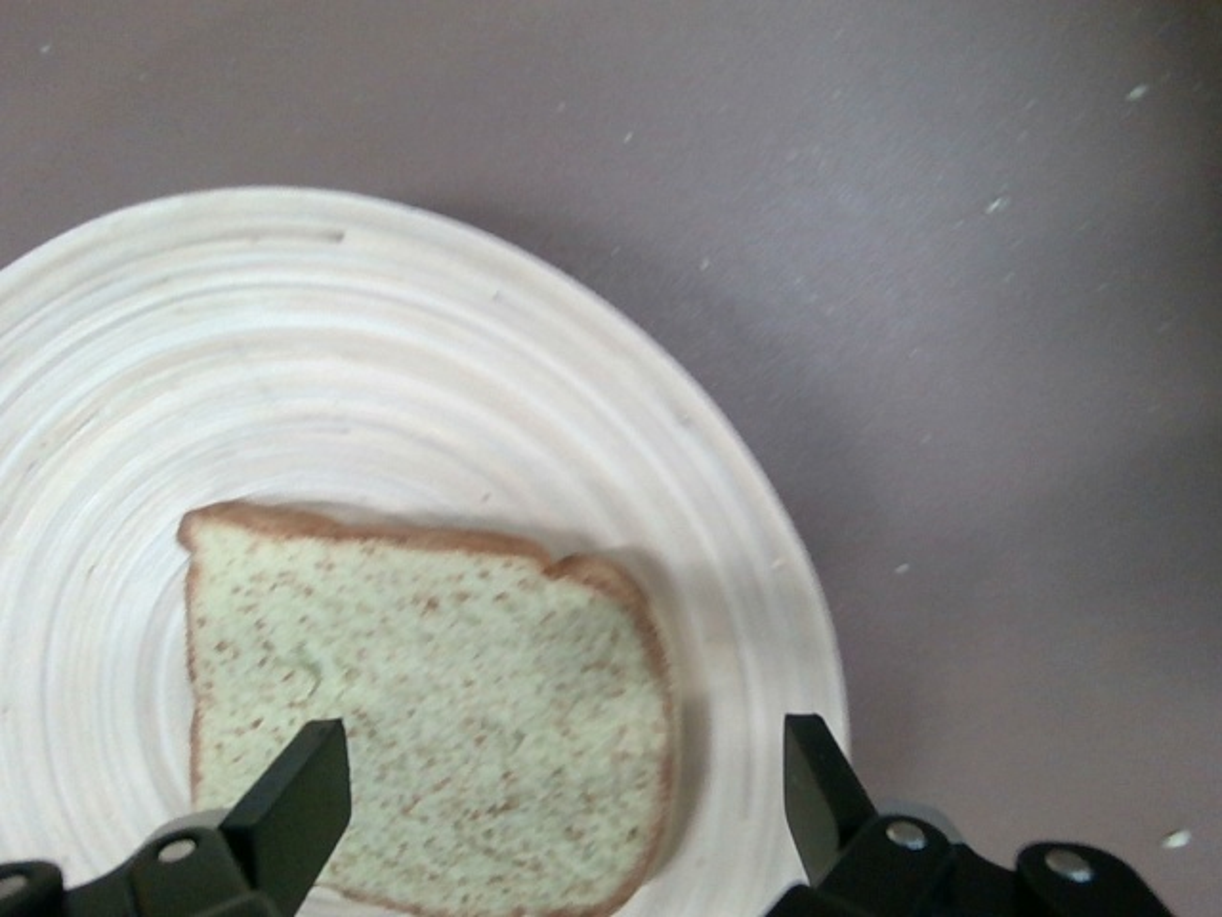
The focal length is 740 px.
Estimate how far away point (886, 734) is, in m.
0.22
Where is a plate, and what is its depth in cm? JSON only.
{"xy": [273, 344], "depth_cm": 20.0}
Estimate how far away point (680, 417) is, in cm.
17.9
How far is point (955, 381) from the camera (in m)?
0.21
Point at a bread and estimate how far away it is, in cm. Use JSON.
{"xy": [499, 679], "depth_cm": 19.2}
